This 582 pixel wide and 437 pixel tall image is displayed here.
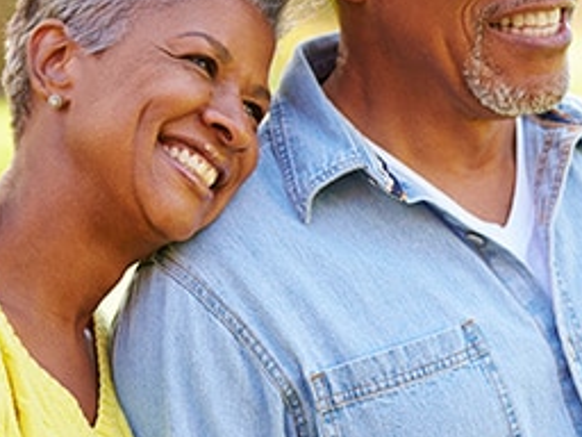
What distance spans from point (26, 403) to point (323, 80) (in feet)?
3.01

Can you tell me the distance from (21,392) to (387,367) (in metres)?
0.51

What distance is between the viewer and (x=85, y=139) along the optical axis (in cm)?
212

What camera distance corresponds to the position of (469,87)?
8.09 ft

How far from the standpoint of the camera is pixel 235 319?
7.18 feet

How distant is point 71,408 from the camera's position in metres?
2.10

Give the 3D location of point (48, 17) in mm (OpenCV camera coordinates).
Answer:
(-334, -279, 2203)

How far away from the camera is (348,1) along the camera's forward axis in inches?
102

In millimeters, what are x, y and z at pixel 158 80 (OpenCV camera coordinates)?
(-177, -184, 2120)

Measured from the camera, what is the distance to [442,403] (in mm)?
2206

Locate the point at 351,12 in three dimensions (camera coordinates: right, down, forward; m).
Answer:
(0.10, -0.34, 2.60)

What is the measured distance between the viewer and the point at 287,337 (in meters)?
2.19

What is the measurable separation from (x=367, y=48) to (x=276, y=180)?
1.14 feet

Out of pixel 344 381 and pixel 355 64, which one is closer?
pixel 344 381

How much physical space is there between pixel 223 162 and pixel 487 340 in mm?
458

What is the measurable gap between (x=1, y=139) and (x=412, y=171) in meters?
18.6

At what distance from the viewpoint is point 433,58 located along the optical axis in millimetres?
2493

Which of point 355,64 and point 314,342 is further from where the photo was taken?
point 355,64

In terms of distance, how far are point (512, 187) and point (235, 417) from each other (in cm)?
69

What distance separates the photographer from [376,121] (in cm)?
256
